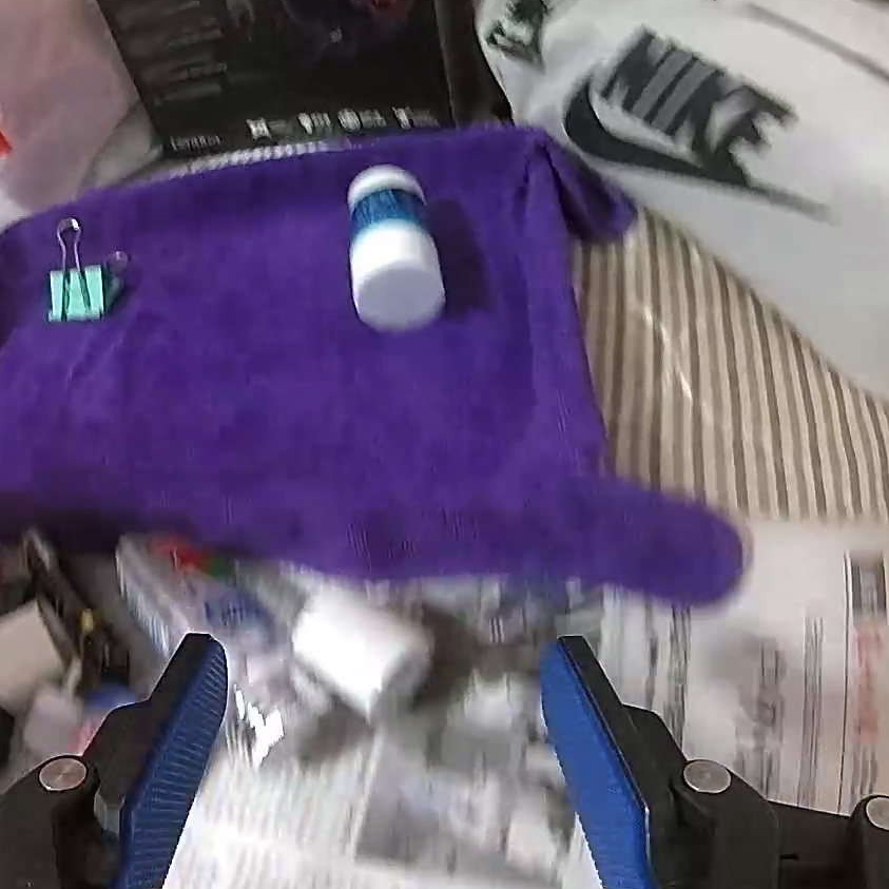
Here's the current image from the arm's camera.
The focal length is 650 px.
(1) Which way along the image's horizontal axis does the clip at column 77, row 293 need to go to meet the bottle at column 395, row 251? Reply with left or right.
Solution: Right.
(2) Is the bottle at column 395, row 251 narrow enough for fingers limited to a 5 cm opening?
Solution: Yes.
